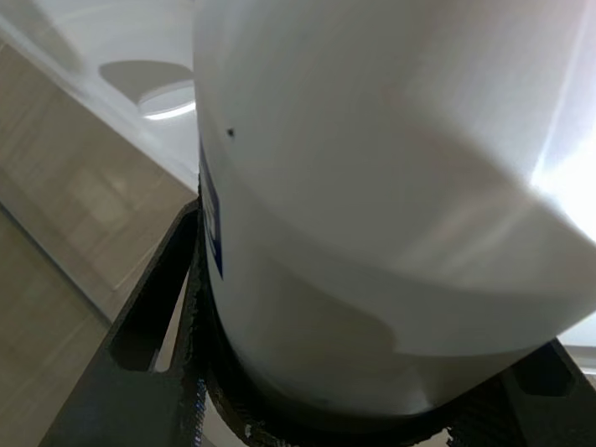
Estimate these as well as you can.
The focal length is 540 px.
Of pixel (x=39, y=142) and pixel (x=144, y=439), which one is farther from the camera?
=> I'd go with pixel (x=39, y=142).
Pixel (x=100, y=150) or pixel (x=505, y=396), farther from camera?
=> Probably pixel (x=100, y=150).
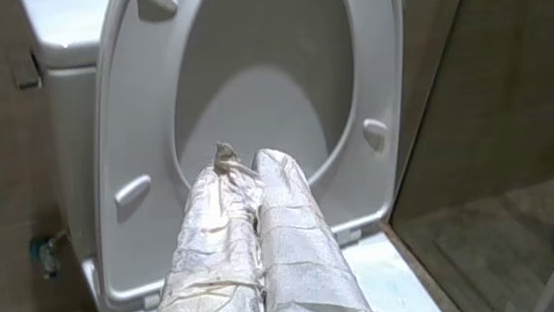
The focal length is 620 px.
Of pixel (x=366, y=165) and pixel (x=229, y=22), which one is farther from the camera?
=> I'd go with pixel (x=366, y=165).
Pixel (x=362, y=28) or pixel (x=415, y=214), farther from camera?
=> Probably pixel (x=415, y=214).
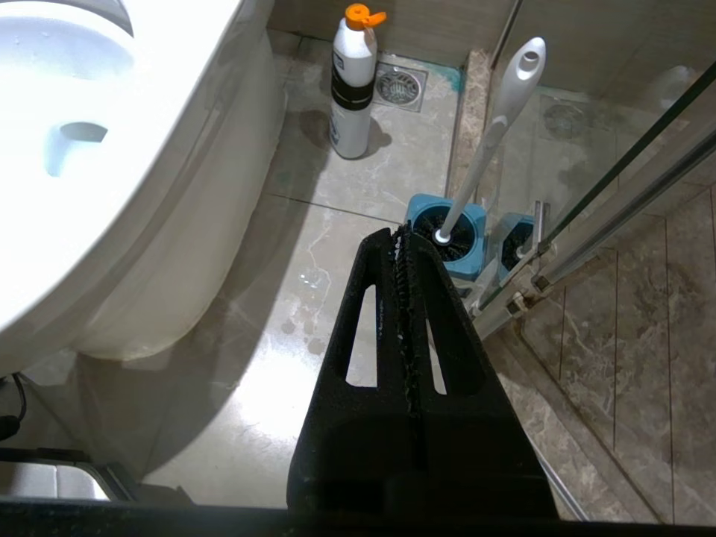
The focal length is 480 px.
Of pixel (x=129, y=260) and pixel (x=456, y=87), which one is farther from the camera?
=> I'd go with pixel (x=456, y=87).
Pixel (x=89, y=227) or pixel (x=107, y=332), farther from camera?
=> Probably pixel (x=107, y=332).
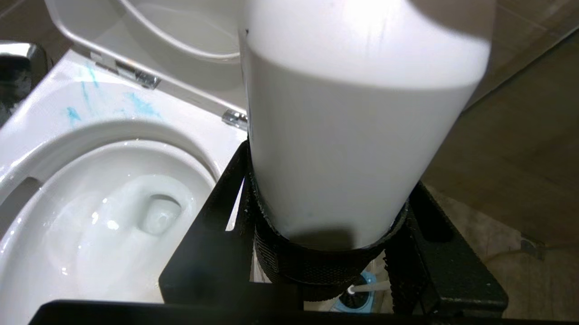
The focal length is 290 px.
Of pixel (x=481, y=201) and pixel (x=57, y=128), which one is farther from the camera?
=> I'd go with pixel (x=481, y=201).
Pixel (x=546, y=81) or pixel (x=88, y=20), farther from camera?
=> Probably pixel (x=546, y=81).
